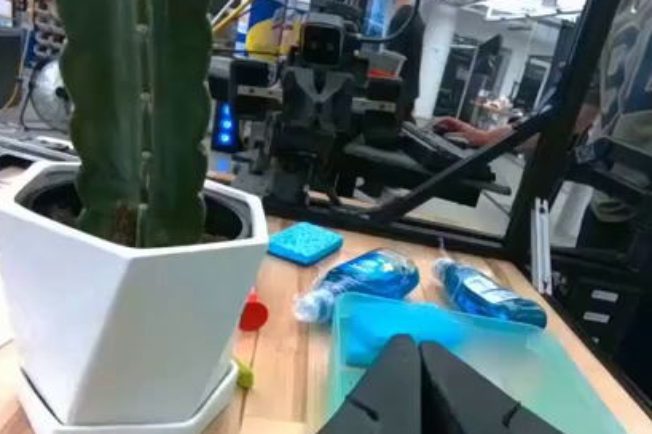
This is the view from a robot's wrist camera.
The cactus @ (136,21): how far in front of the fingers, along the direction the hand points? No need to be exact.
15 cm.
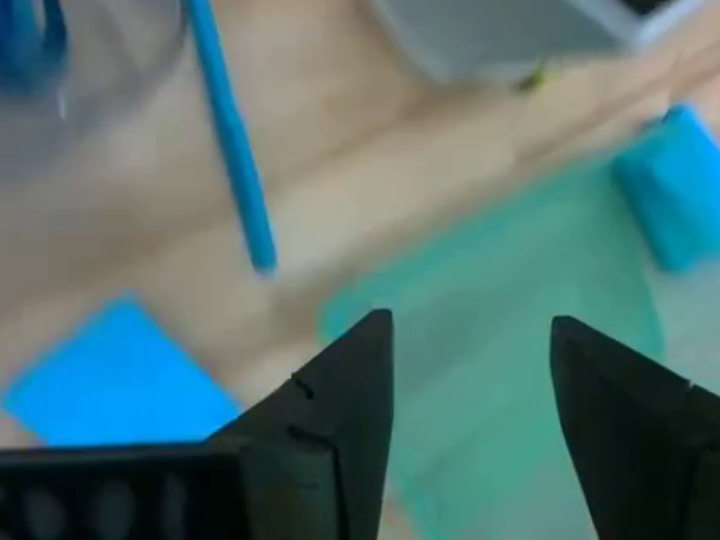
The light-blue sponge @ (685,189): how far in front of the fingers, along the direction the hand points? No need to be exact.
27 cm.
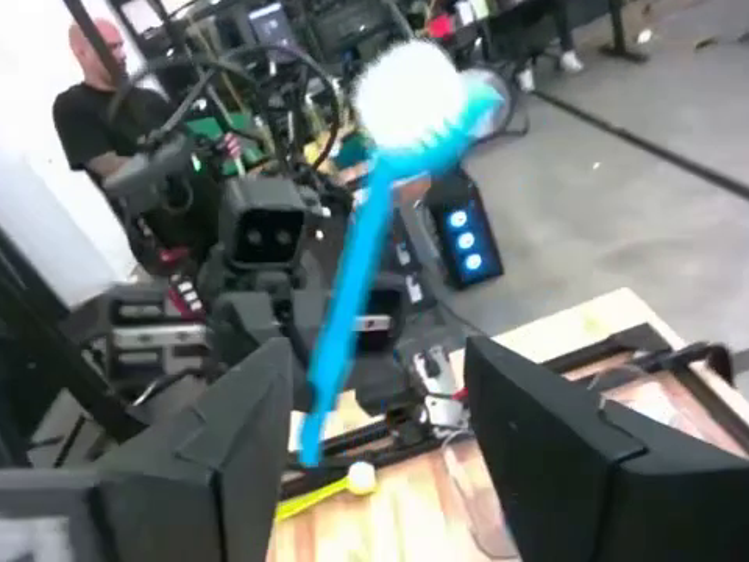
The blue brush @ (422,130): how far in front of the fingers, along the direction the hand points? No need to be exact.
7 cm.
